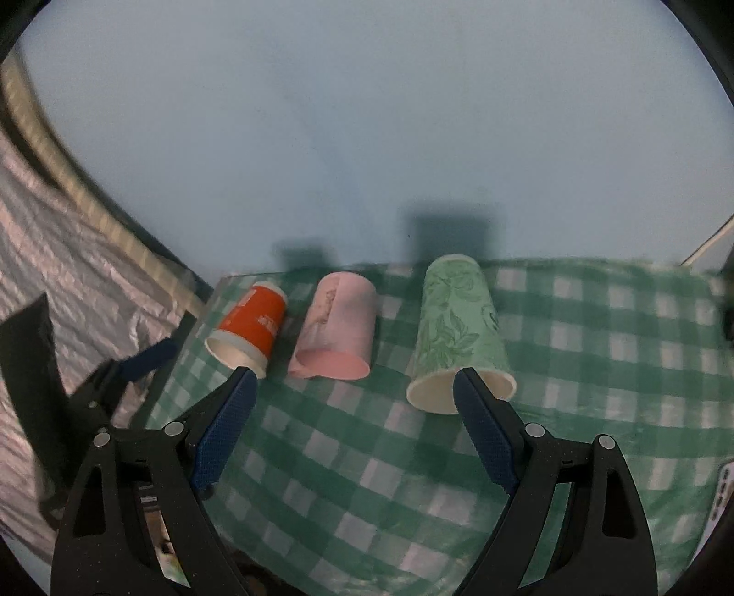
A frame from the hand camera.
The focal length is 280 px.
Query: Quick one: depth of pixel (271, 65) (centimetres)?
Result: 17.3 centimeters
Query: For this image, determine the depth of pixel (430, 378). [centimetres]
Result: 17.6 centimeters
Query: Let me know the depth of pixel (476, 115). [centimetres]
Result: 17.1 centimeters
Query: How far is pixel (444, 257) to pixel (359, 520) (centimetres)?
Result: 25.5 centimeters
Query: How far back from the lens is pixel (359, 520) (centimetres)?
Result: 19.7 centimeters
